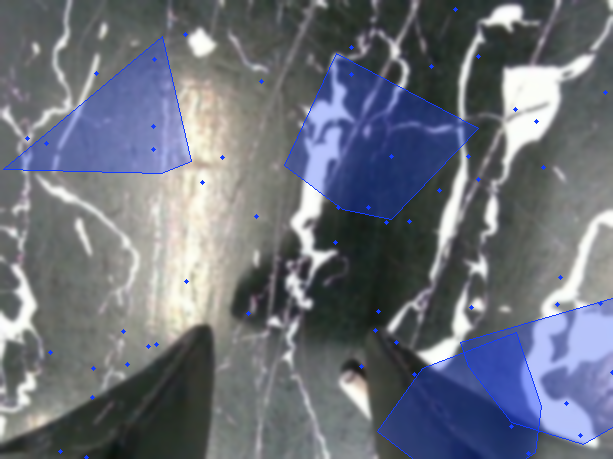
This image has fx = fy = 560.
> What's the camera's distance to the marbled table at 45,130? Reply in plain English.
I'd estimate 15.5cm.
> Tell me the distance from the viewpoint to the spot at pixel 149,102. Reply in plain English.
Roughly 14.8cm from the viewpoint.
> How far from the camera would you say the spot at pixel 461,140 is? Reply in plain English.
13.8cm, roughly.
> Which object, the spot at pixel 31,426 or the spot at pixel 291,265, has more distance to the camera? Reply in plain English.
My answer is the spot at pixel 31,426.
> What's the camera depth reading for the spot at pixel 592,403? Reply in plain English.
I'd say 14.9cm.
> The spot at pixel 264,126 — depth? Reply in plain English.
I'd say 14.5cm.
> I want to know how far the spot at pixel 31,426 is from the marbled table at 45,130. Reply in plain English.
roughly 10.2cm
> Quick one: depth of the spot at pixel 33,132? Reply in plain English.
The camera is 15.6cm from the spot at pixel 33,132.
